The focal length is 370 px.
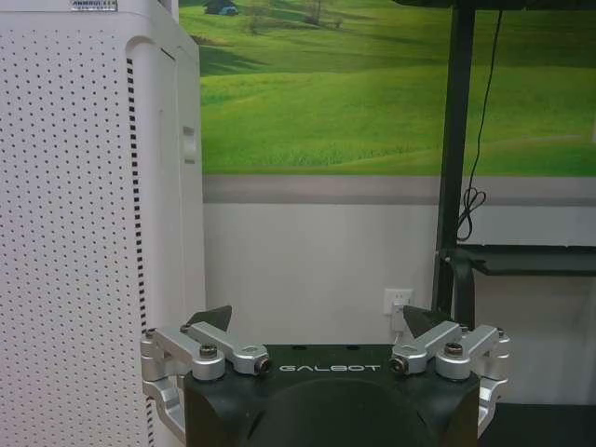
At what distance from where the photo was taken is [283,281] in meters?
1.124

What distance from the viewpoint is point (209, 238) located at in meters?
1.114

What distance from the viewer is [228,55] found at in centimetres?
102.2

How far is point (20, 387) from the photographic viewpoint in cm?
64.2

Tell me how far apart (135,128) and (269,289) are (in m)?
0.677

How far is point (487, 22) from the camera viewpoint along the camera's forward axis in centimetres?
96.9

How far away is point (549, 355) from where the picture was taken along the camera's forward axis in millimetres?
1116

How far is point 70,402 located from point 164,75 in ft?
1.931

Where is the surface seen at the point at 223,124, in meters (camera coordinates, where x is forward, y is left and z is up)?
(1.055, 0.217, 0.304)

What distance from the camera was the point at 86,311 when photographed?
61.1cm

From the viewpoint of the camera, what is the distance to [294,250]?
110.6 centimetres

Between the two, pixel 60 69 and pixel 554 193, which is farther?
pixel 554 193

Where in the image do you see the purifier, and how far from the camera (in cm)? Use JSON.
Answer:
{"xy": [84, 233], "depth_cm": 58.9}

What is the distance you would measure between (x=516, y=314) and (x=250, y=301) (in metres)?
0.809

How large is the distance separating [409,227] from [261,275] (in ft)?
1.522

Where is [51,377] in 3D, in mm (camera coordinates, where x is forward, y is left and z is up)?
(635, 429, -256)

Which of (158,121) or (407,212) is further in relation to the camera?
(407,212)
